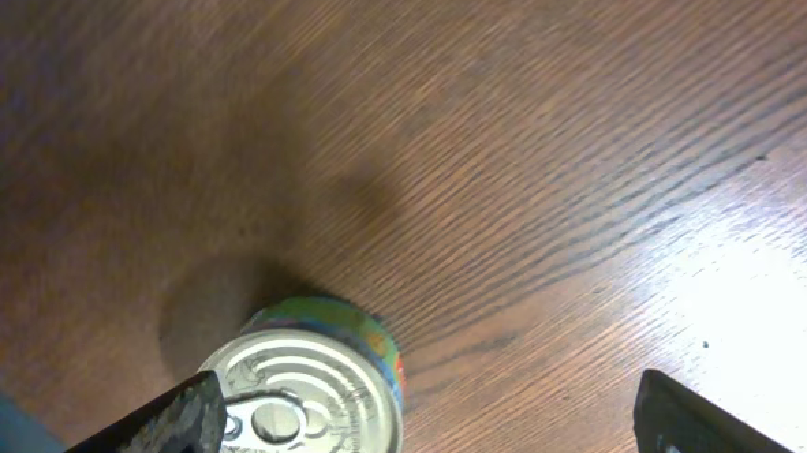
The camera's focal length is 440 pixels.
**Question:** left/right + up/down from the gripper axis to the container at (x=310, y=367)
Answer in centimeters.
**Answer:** Move 4.1 cm left and 3.2 cm down.

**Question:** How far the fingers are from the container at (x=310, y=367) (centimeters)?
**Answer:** About 6.9 cm straight-line.

